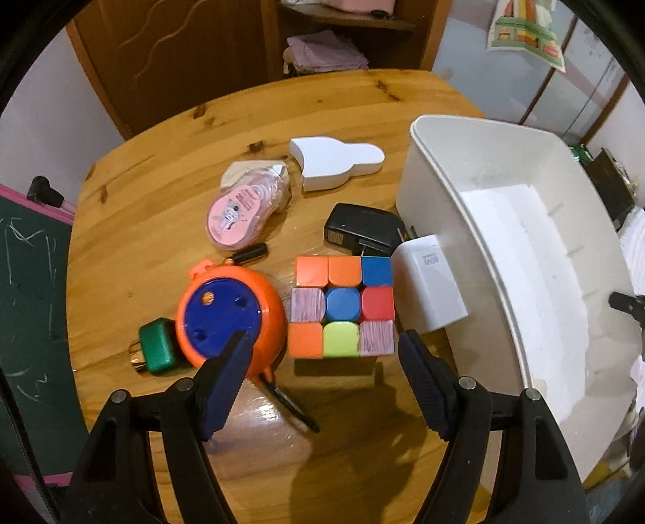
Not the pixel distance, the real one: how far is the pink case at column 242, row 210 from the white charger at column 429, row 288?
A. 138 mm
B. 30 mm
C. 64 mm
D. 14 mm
A

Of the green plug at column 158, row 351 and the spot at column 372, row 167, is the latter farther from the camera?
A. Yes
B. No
A

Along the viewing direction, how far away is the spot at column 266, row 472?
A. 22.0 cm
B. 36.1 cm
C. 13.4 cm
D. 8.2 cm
C

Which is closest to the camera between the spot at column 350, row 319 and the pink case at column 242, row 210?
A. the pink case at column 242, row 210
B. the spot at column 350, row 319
B

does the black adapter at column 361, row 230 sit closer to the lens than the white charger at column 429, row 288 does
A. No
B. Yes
A

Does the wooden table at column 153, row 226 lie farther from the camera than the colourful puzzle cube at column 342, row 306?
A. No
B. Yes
B

